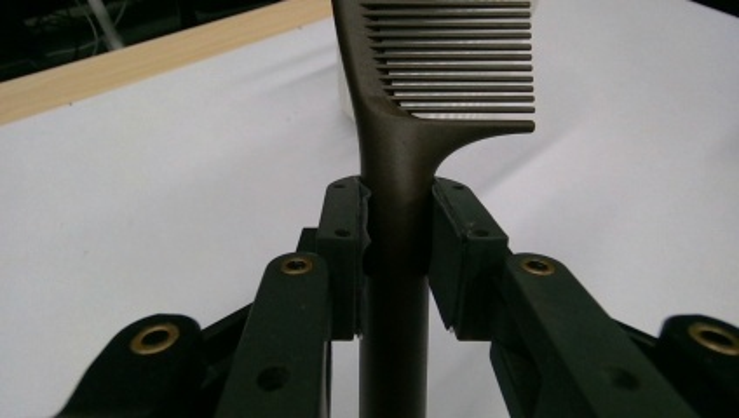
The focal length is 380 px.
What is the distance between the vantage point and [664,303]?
0.196 m

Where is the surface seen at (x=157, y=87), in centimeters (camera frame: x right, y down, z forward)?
(-16.4, -9.4, 29.1)

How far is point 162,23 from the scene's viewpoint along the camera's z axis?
1.588m

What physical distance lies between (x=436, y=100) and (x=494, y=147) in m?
0.181

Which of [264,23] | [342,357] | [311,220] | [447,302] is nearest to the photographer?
[447,302]

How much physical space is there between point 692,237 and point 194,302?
0.926 ft

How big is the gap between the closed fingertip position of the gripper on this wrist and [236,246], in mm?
127

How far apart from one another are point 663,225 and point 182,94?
0.340 metres

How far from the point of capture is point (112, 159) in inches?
9.54

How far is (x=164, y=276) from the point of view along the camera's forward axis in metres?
0.194

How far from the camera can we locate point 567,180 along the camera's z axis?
0.248m

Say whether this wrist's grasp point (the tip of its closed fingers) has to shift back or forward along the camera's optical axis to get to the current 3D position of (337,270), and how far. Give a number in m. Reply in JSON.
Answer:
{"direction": "back", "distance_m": 0.035}

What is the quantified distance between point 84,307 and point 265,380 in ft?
0.603

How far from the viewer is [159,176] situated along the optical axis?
0.769 feet

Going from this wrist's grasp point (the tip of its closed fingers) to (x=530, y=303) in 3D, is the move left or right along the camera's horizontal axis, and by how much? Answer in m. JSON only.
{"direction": "right", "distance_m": 0.017}

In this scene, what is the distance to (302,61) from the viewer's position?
0.320 m

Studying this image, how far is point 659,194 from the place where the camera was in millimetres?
243

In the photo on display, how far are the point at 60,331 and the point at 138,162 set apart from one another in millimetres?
110

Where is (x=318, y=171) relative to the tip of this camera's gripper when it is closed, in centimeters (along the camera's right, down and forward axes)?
(-4.3, -2.6, 13.1)

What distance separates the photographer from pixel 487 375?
0.171 meters

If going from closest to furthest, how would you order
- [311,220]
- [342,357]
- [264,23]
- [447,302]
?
[447,302], [342,357], [311,220], [264,23]

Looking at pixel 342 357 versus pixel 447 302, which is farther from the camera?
pixel 342 357

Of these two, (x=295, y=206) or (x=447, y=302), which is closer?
(x=447, y=302)

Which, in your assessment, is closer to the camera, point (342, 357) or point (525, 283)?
point (525, 283)

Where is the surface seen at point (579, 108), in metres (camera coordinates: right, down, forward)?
(0.165, -0.079, 0.295)

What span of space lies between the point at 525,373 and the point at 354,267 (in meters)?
0.037

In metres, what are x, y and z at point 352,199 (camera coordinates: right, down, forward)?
(-0.004, -0.002, 0.093)
